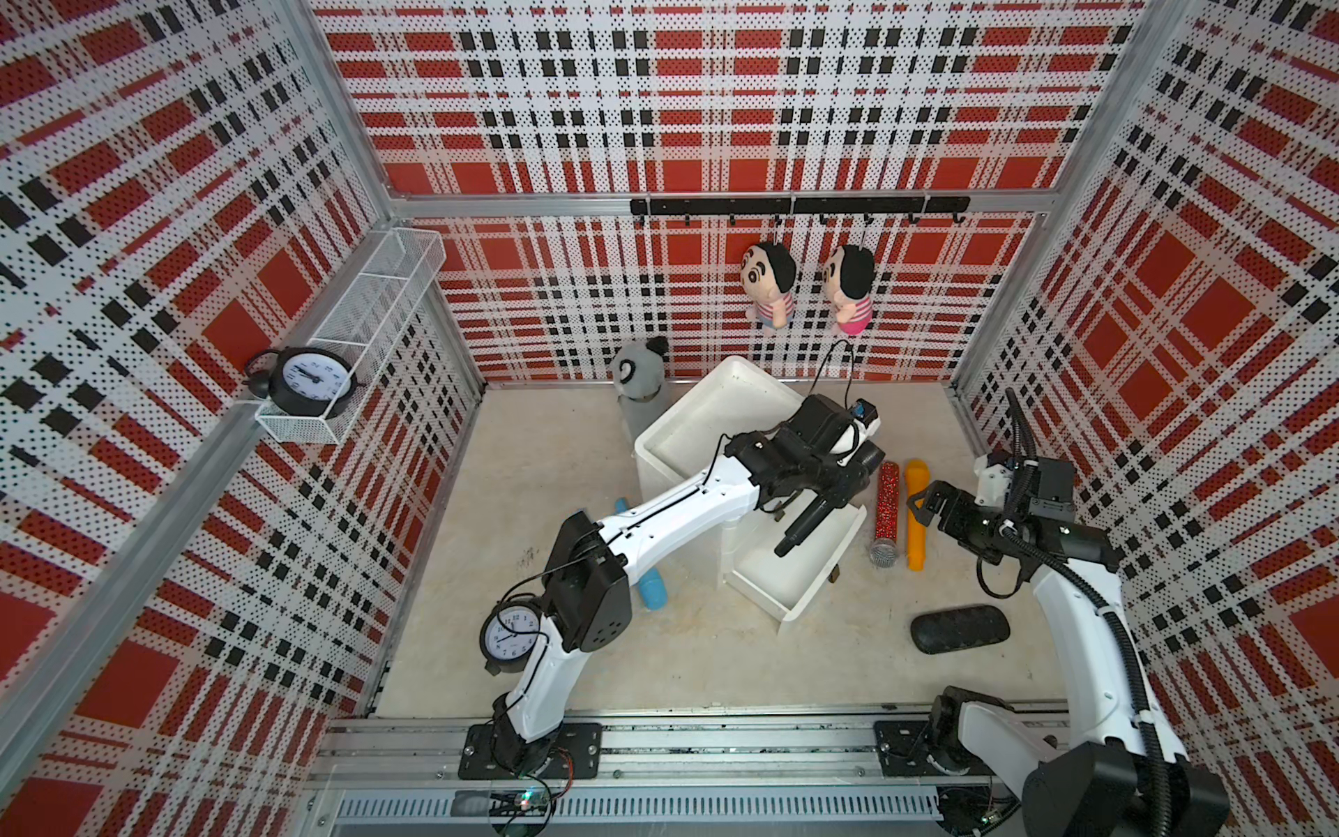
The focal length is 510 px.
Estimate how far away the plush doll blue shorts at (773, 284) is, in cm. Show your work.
Edges: (756, 245), (790, 322)
Real size ≈ 16.0 cm
Size in the image = √((790 - 756)² + (322 - 245)²) = 84 px
Distance from the camera = focal length × real size / size in the image = 510 × 16.0 / 84 = 97.1 cm
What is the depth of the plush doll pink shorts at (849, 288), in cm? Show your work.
Edges: (849, 244), (849, 333)
Real size ≈ 16.5 cm
Size in the image = 333 - 244 = 89 px
Distance from the camera = focal length × real size / size in the image = 510 × 16.5 / 89 = 94.6 cm
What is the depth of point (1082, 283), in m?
0.888
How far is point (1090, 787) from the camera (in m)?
0.384
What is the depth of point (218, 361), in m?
0.606
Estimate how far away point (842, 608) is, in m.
0.899
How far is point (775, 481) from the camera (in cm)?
58.8
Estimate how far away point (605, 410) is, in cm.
119.1
